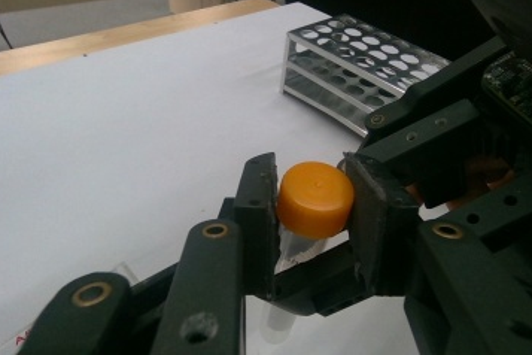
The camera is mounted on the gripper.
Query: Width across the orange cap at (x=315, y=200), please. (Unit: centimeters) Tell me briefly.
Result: The orange cap at (x=315, y=200) is roughly 2.0 cm across.
